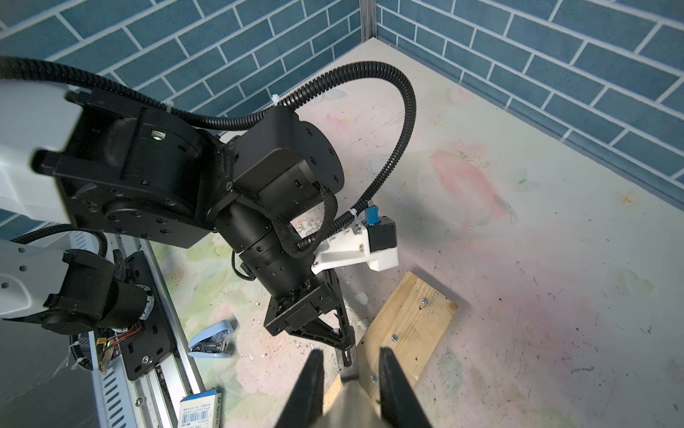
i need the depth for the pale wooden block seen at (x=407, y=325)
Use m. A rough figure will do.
0.31
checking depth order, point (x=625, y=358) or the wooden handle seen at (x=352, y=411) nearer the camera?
wooden handle seen at (x=352, y=411)
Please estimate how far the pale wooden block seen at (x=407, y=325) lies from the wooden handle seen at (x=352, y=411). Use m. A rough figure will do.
0.27
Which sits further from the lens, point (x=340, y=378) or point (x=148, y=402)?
point (x=148, y=402)
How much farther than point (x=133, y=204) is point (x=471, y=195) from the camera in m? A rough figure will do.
0.29
